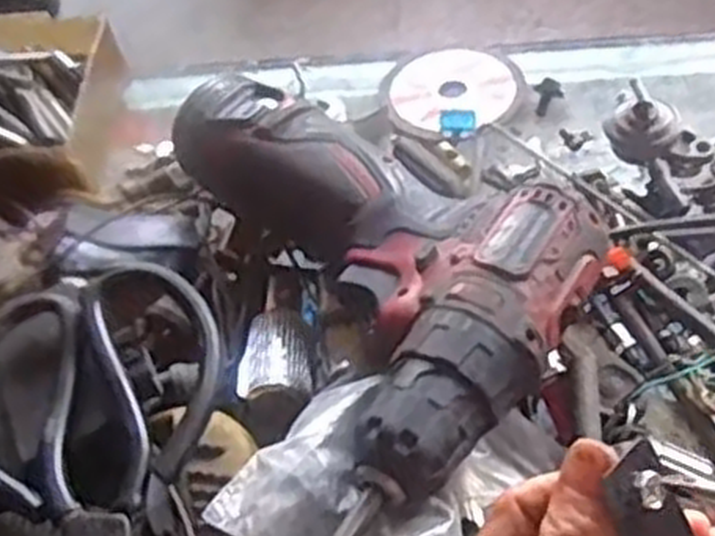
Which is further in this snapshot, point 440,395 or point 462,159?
point 462,159

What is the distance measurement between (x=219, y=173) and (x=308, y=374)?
0.112 m

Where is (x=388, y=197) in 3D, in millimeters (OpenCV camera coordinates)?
(14, -29, 416)

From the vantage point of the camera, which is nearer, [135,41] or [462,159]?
[462,159]

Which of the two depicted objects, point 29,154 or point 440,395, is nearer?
point 440,395

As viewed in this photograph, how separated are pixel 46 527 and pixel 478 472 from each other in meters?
0.154

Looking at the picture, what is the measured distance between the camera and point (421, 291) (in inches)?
14.94

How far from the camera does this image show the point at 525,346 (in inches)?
14.10

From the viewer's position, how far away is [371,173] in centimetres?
42.2

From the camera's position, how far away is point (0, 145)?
1.691 feet

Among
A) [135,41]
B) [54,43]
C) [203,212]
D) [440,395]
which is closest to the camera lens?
[440,395]

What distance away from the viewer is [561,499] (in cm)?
26.9

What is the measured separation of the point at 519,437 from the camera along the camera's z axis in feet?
1.279

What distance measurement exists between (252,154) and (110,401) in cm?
12.3

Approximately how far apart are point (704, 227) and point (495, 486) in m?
0.172

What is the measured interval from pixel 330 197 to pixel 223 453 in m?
0.113

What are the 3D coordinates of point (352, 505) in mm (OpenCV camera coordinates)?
(-1, 83, 345)

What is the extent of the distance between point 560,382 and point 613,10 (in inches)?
71.84

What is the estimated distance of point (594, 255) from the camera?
15.41 inches

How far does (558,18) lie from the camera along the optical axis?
205.4 centimetres

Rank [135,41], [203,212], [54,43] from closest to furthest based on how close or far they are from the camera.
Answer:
[203,212], [54,43], [135,41]

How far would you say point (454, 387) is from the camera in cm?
34.7

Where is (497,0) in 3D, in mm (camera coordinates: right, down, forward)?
(301, -565, 2116)
